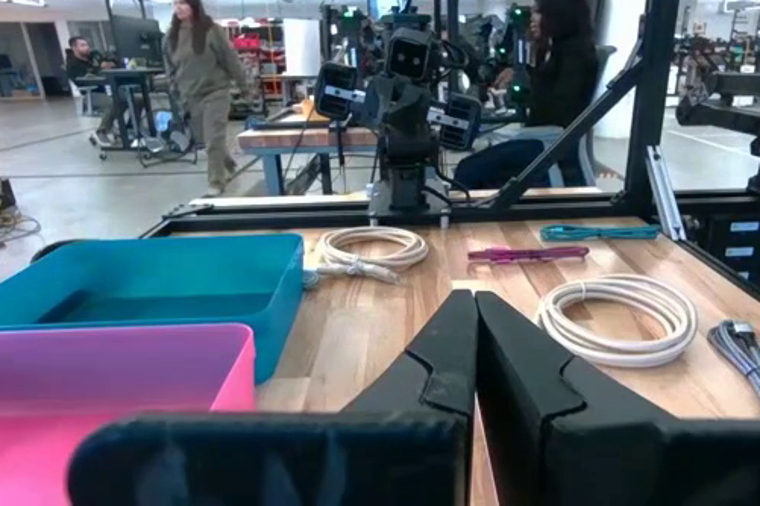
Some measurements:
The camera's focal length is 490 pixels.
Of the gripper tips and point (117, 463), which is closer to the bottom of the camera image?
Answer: Point (117, 463) is closer to the bottom edge than the gripper tips.
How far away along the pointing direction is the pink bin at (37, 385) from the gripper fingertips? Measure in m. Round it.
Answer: Roughly 0.18 m ahead of the tips.
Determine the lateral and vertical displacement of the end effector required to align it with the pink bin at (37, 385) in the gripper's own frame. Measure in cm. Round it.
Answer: It's 28 cm left and 16 cm down in the gripper's frame.
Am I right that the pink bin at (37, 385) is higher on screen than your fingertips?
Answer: No.
